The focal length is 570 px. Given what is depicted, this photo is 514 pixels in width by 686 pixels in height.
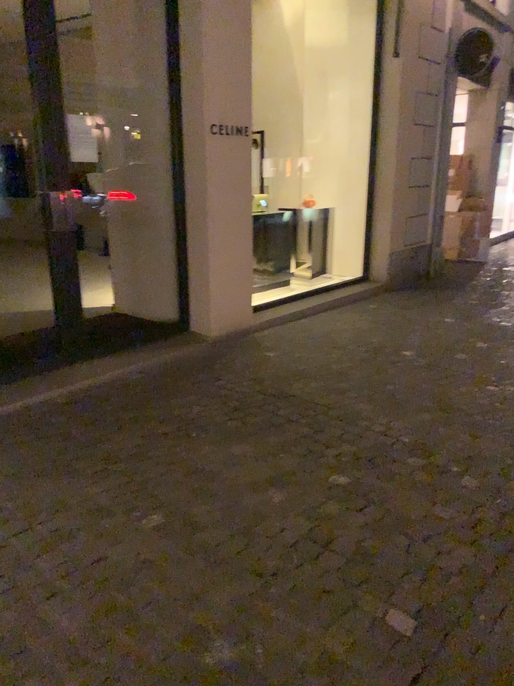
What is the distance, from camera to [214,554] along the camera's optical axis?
220 cm

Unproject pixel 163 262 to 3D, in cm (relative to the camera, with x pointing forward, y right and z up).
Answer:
(478, -78, 61)

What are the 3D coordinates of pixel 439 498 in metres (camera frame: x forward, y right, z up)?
(2.61, 0.84, -0.75)

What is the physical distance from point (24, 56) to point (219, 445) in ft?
8.74

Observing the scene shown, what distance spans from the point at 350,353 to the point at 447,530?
7.43 feet

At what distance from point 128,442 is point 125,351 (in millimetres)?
1274

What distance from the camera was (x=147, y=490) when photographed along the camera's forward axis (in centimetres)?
263

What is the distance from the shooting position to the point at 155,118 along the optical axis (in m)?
4.39

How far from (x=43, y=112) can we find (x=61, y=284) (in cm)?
110

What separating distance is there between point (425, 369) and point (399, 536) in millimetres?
2129

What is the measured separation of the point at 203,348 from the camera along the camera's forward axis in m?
4.55

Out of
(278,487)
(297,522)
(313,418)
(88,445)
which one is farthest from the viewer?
(313,418)

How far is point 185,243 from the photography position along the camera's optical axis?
15.3 feet

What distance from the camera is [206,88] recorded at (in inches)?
168

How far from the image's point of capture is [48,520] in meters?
2.39

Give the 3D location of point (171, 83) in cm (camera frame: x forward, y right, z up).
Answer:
(432, -64, 192)

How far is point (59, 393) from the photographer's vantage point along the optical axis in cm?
366

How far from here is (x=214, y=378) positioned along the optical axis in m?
4.01

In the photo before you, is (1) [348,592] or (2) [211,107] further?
(2) [211,107]

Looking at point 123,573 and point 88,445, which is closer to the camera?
point 123,573

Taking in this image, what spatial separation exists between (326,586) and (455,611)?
1.45 feet

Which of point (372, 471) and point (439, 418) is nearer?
point (372, 471)

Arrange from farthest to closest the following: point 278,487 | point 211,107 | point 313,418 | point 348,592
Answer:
point 211,107 → point 313,418 → point 278,487 → point 348,592
